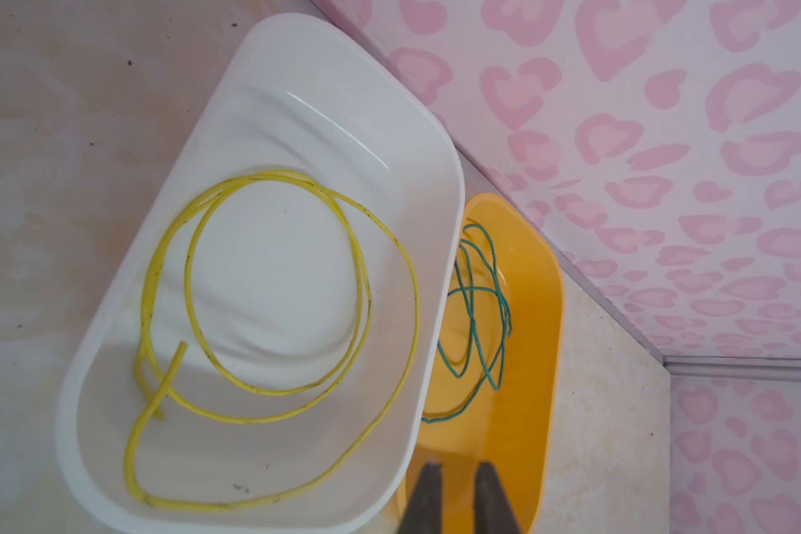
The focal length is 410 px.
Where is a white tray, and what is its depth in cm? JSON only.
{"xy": [310, 109], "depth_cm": 28.1}
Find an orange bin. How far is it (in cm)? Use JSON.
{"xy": [500, 431], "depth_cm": 37.7}
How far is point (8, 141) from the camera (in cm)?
18.1
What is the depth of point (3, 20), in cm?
18.5
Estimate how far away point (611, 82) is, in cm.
33.7
